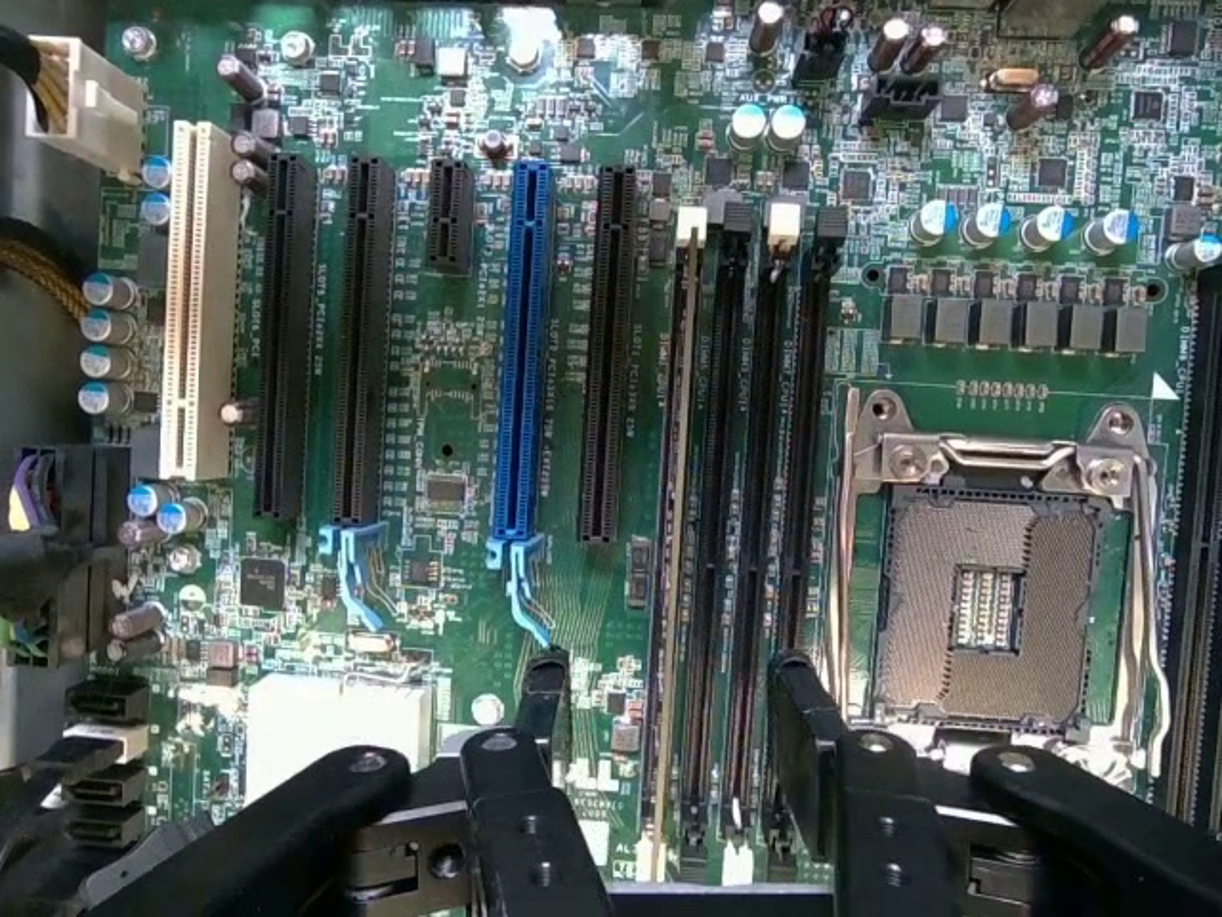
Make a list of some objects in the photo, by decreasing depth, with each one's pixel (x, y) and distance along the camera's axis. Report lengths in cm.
1. green motherboard: [671, 348], 18.4 cm
2. black cable connector: [71, 759], 18.1 cm
3. white cable connector: [105, 106], 17.6 cm

